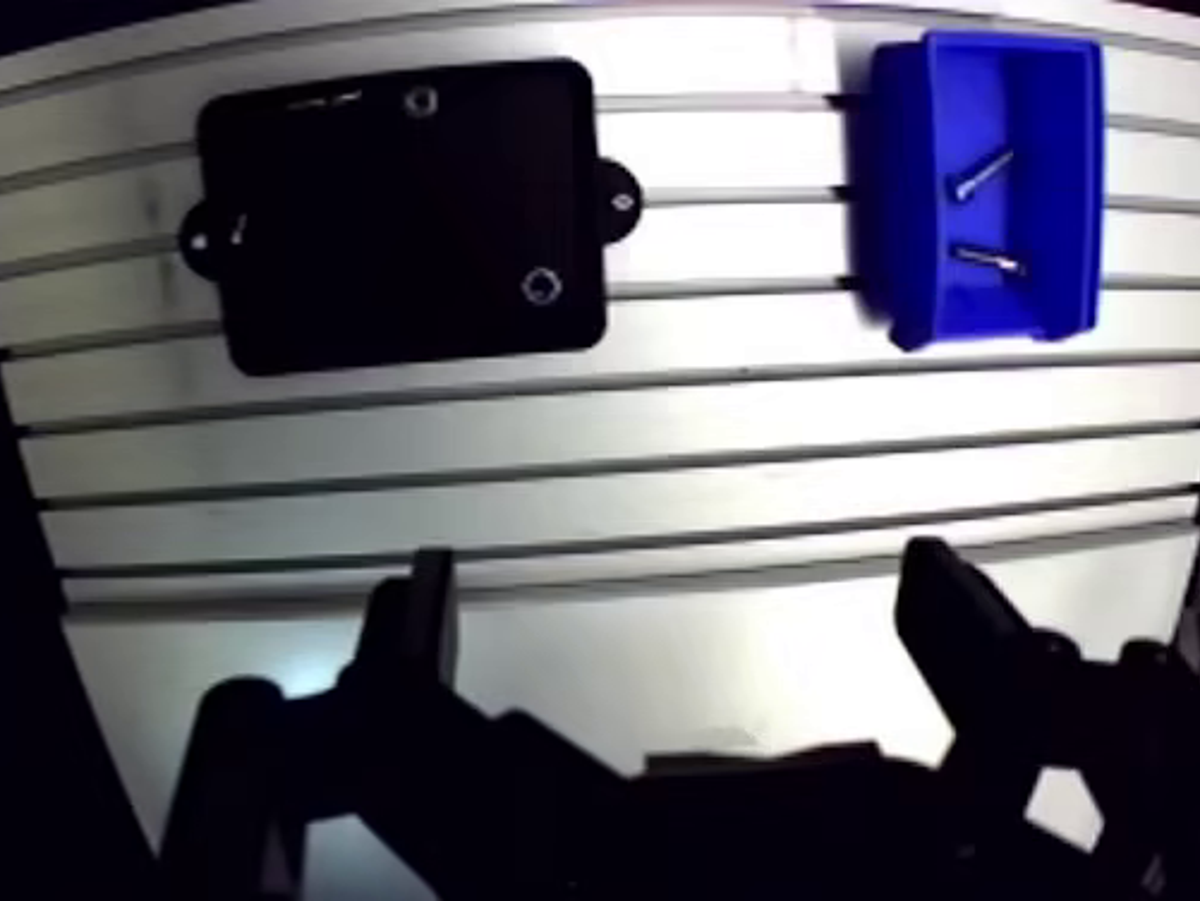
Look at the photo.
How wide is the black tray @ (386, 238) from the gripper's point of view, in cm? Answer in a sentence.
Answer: The width across the black tray @ (386, 238) works out to 15 cm.
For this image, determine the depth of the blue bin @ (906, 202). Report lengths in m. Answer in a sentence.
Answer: The camera sees the blue bin @ (906, 202) at a depth of 0.42 m.
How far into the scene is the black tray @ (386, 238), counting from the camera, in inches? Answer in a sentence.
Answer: From where the picture was taken, the black tray @ (386, 238) is about 18 in away.
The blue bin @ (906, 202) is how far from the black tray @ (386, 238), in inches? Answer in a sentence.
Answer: The 3D distance between the black tray @ (386, 238) and the blue bin @ (906, 202) comes to 10 in.
